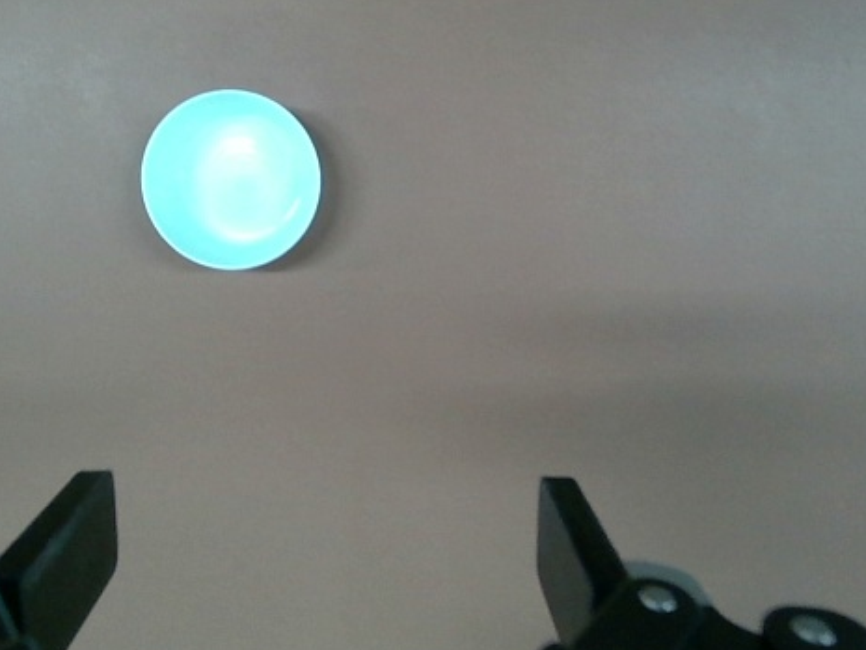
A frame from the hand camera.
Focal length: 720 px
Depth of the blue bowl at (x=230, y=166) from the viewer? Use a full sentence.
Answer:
Measured from the camera, the blue bowl at (x=230, y=166) is 51 cm away.
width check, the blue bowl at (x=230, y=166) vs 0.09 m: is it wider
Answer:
Yes
